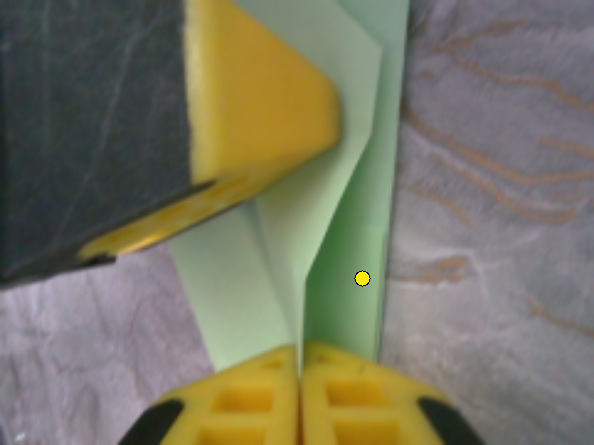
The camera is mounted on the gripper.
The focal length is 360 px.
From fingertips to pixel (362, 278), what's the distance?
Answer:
27 mm
